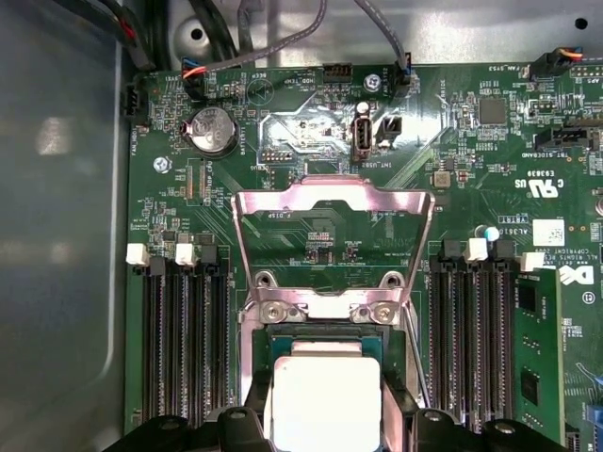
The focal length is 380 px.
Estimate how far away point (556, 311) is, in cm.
12.8
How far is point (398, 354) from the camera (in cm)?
15.8
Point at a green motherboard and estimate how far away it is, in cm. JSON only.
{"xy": [503, 145], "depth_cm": 16.2}
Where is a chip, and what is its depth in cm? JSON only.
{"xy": [493, 108], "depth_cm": 16.2}
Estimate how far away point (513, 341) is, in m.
0.15
